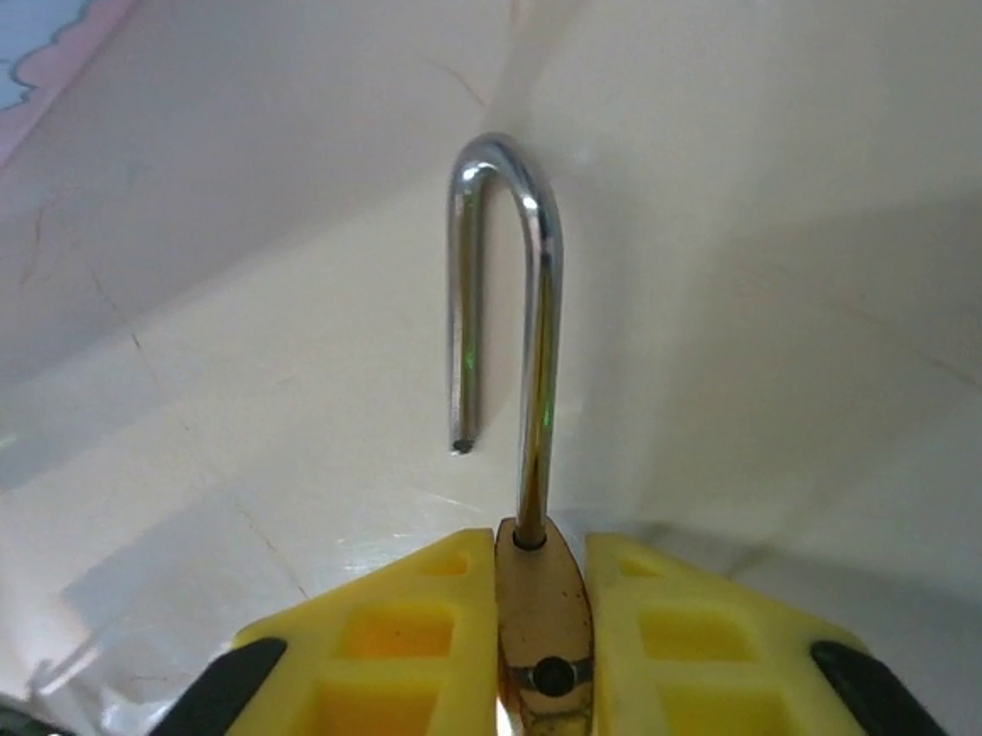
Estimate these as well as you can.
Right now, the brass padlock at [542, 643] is 0.6 inches from the gripper tips.
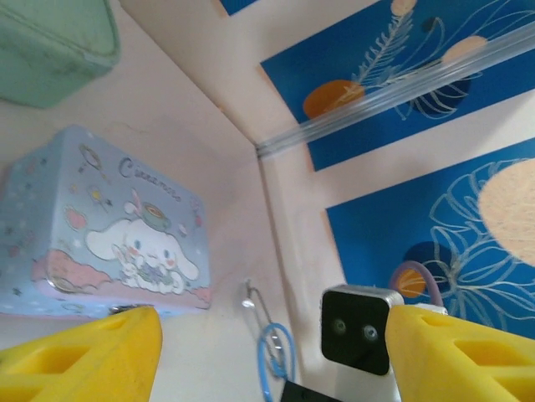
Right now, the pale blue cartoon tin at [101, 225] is 7.5 inches from the gripper tips.
